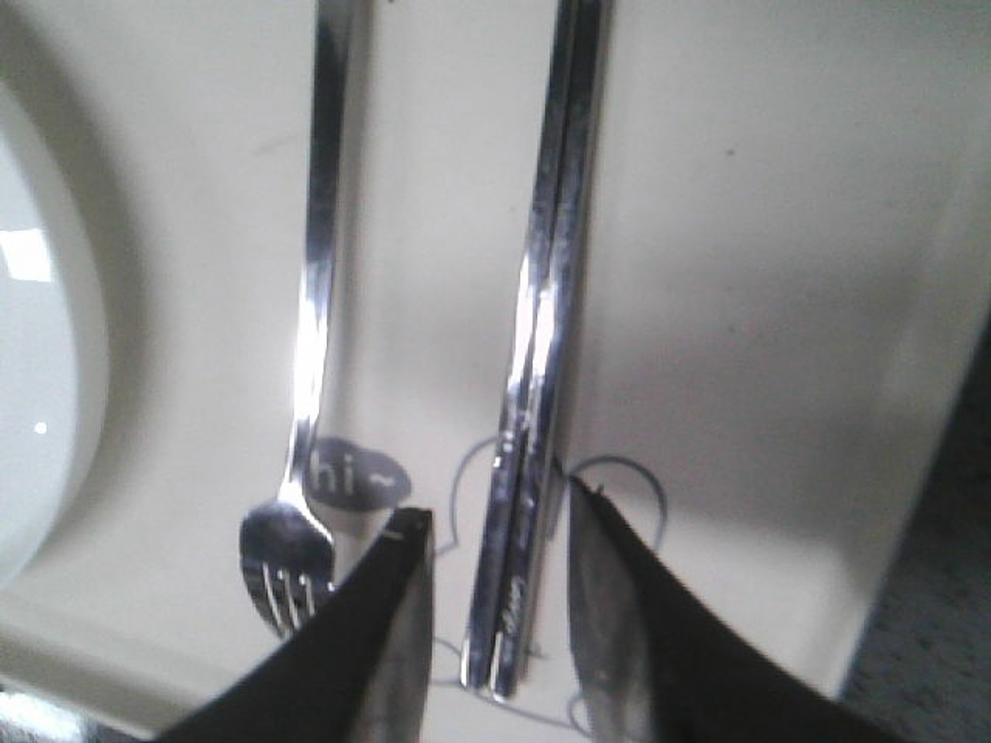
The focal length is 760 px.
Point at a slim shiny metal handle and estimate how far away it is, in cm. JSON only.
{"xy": [500, 618], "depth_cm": 17.9}
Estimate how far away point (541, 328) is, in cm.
15.9
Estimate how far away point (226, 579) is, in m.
0.198
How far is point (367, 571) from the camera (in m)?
0.092
